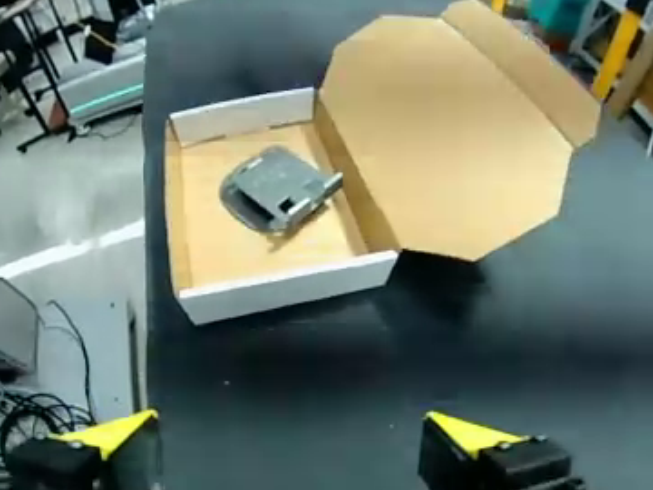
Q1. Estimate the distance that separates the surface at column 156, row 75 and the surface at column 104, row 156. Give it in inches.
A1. 48.3

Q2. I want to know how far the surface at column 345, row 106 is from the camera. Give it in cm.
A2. 32.4

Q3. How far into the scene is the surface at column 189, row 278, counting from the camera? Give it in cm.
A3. 26.4

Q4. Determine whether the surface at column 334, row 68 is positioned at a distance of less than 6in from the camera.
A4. no

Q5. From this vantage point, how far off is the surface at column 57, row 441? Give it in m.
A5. 0.063

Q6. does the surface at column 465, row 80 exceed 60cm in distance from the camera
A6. no

